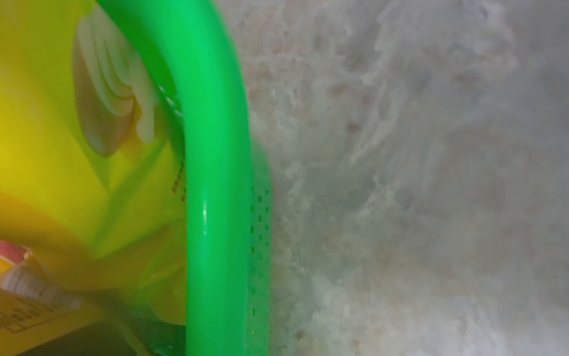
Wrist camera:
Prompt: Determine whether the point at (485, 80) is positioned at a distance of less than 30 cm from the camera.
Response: Yes

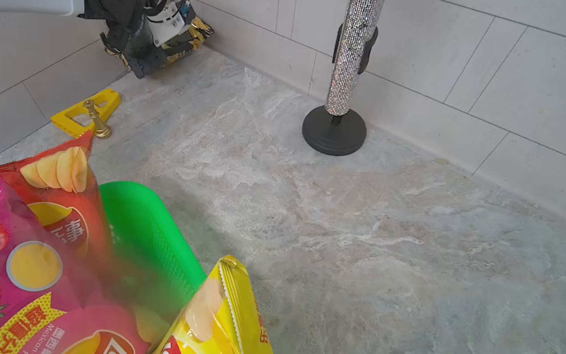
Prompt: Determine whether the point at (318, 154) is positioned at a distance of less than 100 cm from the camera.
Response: Yes

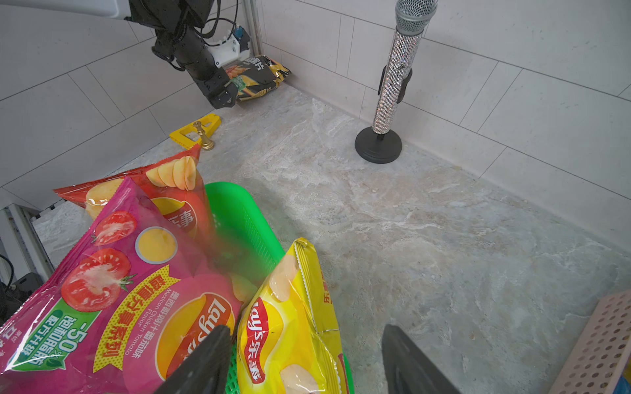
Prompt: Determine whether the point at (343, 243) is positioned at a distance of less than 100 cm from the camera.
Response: Yes

